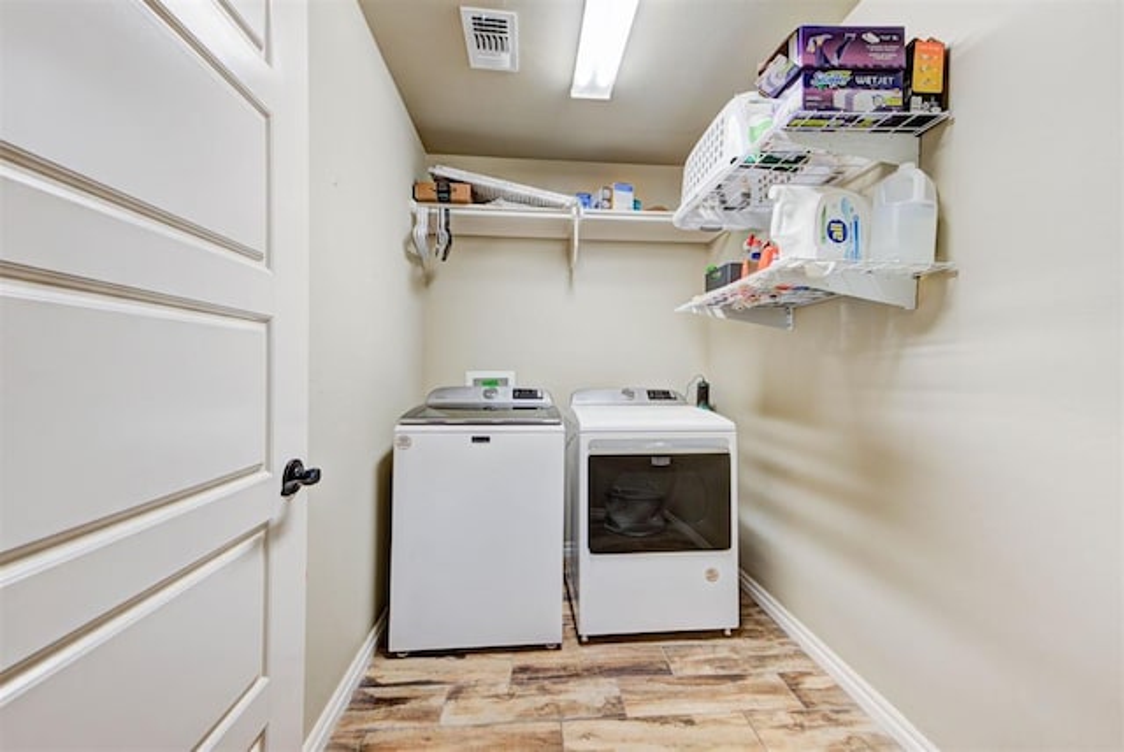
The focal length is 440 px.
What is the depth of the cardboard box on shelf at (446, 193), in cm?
226.8
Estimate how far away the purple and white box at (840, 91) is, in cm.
115.5
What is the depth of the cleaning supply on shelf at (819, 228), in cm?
128.0
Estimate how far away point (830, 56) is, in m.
1.154
